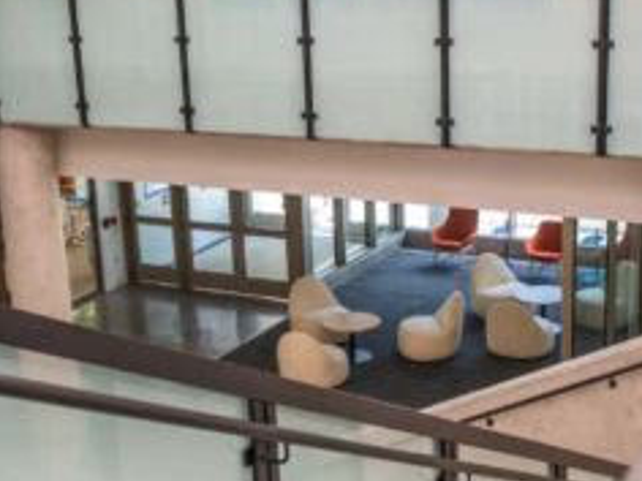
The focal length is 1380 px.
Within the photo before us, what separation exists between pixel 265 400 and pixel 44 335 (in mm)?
1222

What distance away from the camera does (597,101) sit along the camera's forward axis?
32.4 feet

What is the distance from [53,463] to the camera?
130 inches

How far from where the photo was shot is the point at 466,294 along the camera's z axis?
18.2m

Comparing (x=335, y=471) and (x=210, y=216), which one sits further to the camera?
(x=210, y=216)

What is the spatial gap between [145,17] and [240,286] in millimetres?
7338

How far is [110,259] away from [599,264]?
6.52 metres

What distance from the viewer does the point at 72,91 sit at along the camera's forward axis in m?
12.0

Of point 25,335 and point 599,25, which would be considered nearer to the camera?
point 25,335

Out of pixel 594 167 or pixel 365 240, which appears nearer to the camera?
pixel 594 167

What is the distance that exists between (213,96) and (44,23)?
1.75 metres

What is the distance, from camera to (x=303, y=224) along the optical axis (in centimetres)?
1770

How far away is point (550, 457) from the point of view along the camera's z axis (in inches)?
231

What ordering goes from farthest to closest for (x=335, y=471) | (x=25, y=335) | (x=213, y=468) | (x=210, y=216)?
1. (x=210, y=216)
2. (x=335, y=471)
3. (x=213, y=468)
4. (x=25, y=335)

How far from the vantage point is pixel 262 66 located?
11.1 m

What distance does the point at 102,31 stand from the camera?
1171cm

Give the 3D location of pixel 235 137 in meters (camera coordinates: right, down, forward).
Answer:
(-0.75, -0.89, 12.05)

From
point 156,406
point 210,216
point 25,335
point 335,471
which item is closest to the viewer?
point 25,335

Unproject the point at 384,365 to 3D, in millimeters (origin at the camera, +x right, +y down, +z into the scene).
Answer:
(719, 1421, 15687)

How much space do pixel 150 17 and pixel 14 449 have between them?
869 centimetres

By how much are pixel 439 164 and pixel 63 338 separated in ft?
27.7

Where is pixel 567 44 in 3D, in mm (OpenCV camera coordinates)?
(1701, -1353, 9868)

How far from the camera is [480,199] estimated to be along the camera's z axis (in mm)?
11006
